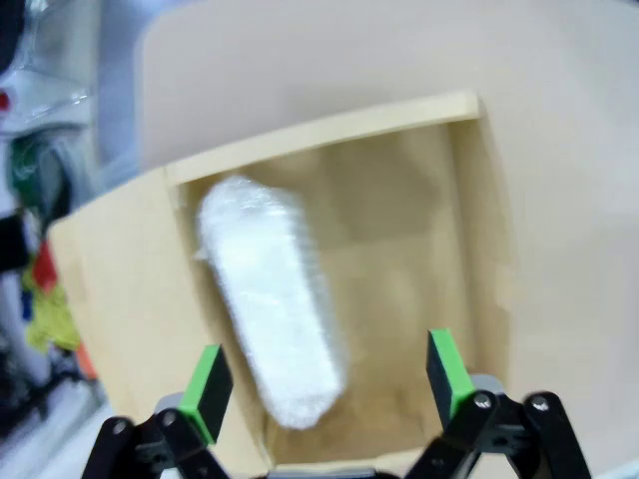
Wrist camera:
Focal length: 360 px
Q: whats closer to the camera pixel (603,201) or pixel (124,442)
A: pixel (124,442)
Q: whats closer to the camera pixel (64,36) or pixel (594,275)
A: pixel (594,275)
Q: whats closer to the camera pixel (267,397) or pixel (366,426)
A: pixel (267,397)
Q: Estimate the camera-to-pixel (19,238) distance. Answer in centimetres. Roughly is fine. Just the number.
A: 95
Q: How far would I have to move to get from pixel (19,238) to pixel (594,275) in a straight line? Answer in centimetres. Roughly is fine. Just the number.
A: 147
